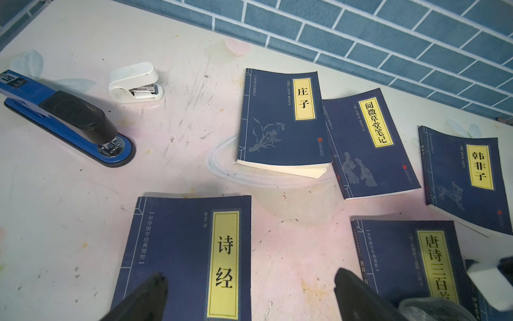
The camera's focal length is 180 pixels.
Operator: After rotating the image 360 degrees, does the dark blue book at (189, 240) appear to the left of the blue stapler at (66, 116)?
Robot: no
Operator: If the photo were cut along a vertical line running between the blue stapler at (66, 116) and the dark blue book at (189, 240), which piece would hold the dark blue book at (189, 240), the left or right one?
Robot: right
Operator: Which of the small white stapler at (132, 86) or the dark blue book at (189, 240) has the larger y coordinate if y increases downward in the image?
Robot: the dark blue book
